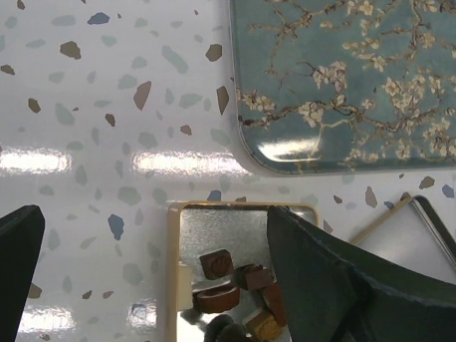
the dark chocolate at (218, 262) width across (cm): 2.4
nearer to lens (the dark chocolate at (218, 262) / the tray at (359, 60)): dark chocolate
